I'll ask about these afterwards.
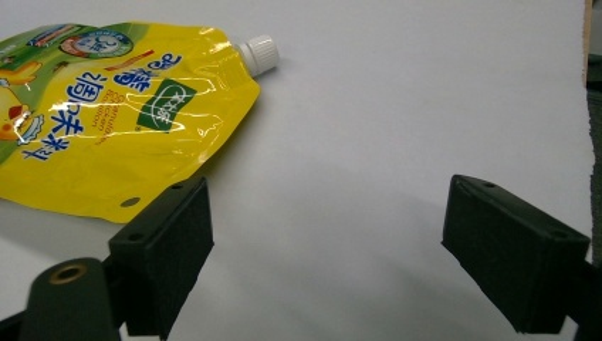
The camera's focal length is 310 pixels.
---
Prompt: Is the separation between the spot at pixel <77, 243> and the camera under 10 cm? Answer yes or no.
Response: No

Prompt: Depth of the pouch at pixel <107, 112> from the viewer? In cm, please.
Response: Approx. 16.3 cm

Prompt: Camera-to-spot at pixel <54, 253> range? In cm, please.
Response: Approx. 13.8 cm

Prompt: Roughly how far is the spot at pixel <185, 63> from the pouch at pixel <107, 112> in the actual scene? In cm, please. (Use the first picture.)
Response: Approx. 5.1 cm

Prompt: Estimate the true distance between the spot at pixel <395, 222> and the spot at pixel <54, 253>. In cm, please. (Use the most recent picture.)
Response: Approx. 15.3 cm

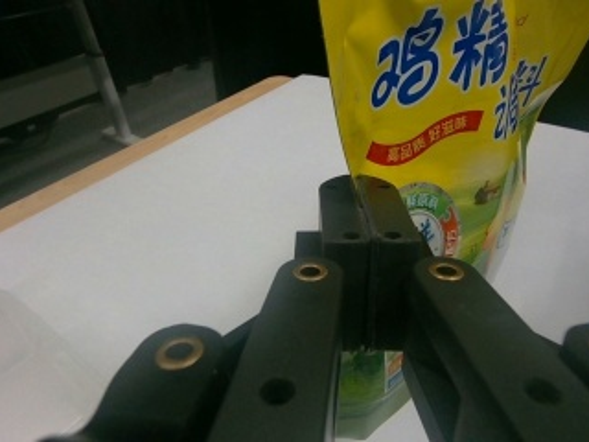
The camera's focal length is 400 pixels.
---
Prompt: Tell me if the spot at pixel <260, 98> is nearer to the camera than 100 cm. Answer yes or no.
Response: Yes

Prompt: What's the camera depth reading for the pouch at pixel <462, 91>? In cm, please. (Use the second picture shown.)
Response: Approx. 11.8 cm

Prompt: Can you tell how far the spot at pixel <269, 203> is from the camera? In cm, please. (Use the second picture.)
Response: Approx. 38.2 cm

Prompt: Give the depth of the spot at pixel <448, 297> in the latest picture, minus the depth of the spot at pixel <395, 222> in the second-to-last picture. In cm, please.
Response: -6.8 cm

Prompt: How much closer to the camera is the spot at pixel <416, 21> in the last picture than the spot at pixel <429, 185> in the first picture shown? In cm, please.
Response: 4.2 cm

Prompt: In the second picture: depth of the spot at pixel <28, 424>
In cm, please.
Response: Approx. 23.5 cm

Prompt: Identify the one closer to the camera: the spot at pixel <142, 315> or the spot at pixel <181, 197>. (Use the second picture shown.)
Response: The spot at pixel <142, 315>

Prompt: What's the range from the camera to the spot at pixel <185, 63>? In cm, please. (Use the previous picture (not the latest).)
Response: Approx. 18.1 cm

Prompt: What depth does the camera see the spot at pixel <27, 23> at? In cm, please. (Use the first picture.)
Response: Approx. 27.2 cm

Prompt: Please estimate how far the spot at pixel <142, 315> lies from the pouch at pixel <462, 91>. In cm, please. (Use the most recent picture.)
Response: Approx. 25.6 cm

